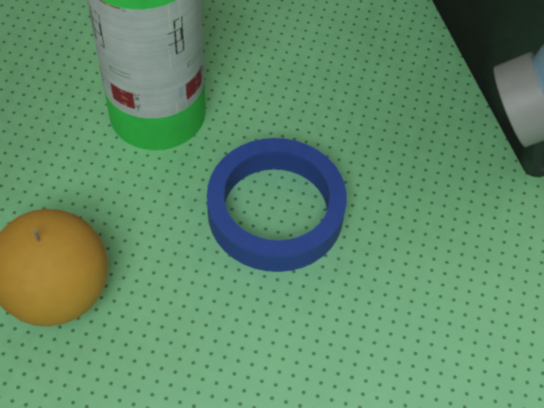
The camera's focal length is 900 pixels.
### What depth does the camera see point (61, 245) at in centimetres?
56.3cm

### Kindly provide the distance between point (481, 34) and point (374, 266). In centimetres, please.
19.4cm

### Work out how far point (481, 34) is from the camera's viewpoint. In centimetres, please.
67.5cm

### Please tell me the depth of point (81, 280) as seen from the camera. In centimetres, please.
56.6cm

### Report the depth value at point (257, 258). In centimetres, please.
62.4cm

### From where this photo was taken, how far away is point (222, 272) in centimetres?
63.5cm

